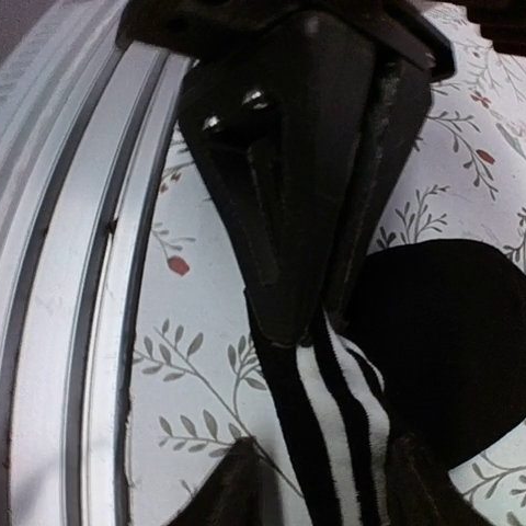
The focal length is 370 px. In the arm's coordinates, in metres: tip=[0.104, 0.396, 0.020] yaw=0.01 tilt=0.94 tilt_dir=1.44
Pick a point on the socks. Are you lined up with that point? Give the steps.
Socks: pixel (345, 429)
Where the gripper would land if lowered vertically: (324, 451)
Offset right in the picture ≈ 0.004 m
Offset up in the picture ≈ 0.006 m
Picture right, in the arm's axes = (cos(yaw), sin(yaw)) = (cos(0.01), sin(0.01)) = (1.000, 0.010)
Picture up, in the arm's axes = (-sin(yaw), cos(yaw)) = (-0.010, 1.000)
Move = offset right * picture right + offset up * picture up = 0.004 * (1.000, 0.010) + 0.006 * (-0.010, 1.000) = (0.004, 0.006) m
New position = tip + move = (0.104, 0.396) + (0.004, 0.006) = (0.108, 0.402) m
Length of the move = sqrt(0.004^2 + 0.006^2) = 0.007 m
Lined up (within 0.02 m)? 0.007 < 0.02, so yes
